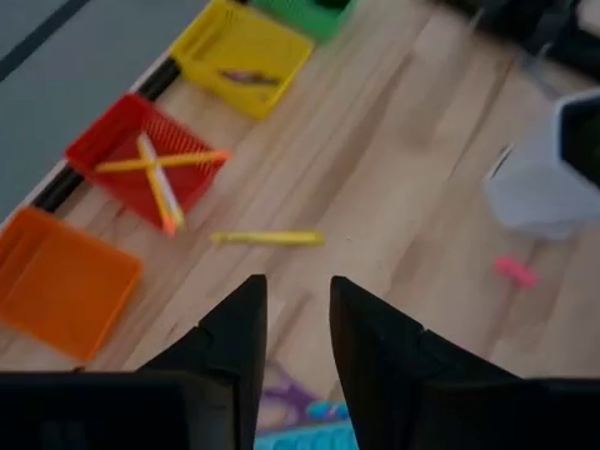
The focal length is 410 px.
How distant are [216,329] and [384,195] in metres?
0.484

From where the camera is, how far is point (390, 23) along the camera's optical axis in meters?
0.636

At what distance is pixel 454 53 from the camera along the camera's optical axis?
2.075 feet

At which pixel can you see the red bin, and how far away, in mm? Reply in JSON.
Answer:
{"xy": [121, 134], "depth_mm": 490}

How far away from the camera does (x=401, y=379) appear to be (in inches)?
2.57

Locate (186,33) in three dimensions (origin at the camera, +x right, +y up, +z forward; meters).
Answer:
(-0.148, 0.250, 0.517)

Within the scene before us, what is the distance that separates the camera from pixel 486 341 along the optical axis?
0.494m

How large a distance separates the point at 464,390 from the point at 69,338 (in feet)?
1.536

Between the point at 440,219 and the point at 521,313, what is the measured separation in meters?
0.148

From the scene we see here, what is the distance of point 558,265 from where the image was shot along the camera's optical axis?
541 millimetres

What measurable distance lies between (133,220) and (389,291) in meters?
0.321

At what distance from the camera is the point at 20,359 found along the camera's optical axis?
0.408 m

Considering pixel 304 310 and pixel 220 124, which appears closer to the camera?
pixel 304 310

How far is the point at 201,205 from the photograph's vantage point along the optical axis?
1.624 feet

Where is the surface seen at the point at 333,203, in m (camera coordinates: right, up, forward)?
(0.041, 0.028, 0.523)

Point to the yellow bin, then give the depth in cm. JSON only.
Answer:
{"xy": [246, 78], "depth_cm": 55.9}

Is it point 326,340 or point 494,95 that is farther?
point 494,95

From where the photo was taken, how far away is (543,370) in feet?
1.619

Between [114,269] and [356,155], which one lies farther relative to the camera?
[356,155]
